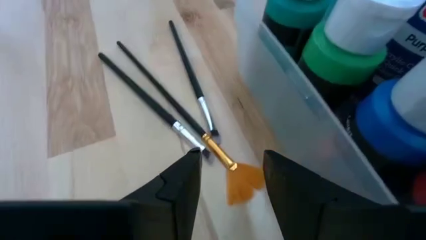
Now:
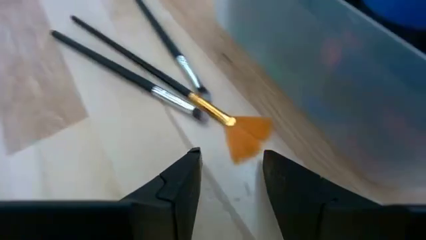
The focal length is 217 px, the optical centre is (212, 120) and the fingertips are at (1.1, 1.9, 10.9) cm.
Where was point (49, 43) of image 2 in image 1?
[95, 63]
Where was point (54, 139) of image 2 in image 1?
[85, 150]
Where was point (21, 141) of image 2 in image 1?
[60, 147]
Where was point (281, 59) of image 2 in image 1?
[286, 120]
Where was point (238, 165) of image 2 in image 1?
[232, 206]
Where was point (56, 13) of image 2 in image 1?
[106, 36]
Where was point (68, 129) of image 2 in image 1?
[98, 143]
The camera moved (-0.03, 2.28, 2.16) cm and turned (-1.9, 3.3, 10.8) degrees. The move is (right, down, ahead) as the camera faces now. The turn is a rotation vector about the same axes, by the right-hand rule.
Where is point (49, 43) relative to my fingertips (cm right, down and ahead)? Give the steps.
In image 1: (95, 63)
Lens distortion: small
Corrected for the turn = (95, 63) rotated by (1.9, -3.3, -10.8) degrees = (68, 78)
Disparity in y = 78 − 43 = 35 px
Pixels from centre = 78 − 120 = -42 px
Depth = (focal length × move down − pixels from centre × move ahead) / disparity = (217 × 2.28 − (-42) × 2.16) / 35 = (494.76 − (-90.72)) / 35 = 585.48 / 35 = 16.7 cm
Right of the camera ≈ -12.7 cm
Down from the camera ≈ -6.1 cm
From the fingertips = (right, down, depth) − fingertips = (-12.7, -6.1, 16.7) − (1.1, 1.9, 10.9) = (-13.8, -8.0, 5.8) cm
Between the fingers? no
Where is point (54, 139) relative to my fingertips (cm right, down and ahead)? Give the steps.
In image 1: (85, 150)
Lens distortion: small
Corrected for the turn = (85, 150) rotated by (1.9, -3.3, -10.8) degrees = (76, 169)
Disparity in y = 169 − 139 = 30 px
Pixels from centre = 169 − 120 = 49 px
Depth = (focal length × move down − pixels from centre × move ahead) / disparity = (217 × 2.28 − 49 × 2.16) / 30 = (494.76 − 105.84) / 30 = 388.92 / 30 = 13.0 cm
Right of the camera = (x − centre x) × depth / focal length = (54 − 212) × 13.0 / 217 = -9.5 cm
Down from the camera = (y − centre y) × depth / focal length = (139 − 120) × 13.0 / 217 = 1.1 cm
From the fingertips = (right, down, depth) − fingertips = (-9.5, 1.1, 13.0) − (1.1, 1.9, 10.9) = (-10.6, -0.8, 2.1) cm
Between the fingers? no
